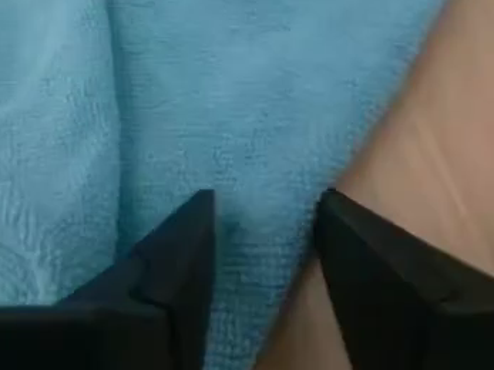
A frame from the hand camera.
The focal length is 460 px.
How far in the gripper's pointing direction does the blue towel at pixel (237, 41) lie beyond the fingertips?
1.3 in.
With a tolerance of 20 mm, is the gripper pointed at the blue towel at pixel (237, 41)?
No.
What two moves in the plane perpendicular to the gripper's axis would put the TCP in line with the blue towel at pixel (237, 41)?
Left 0.3 in, then up 1.4 in.
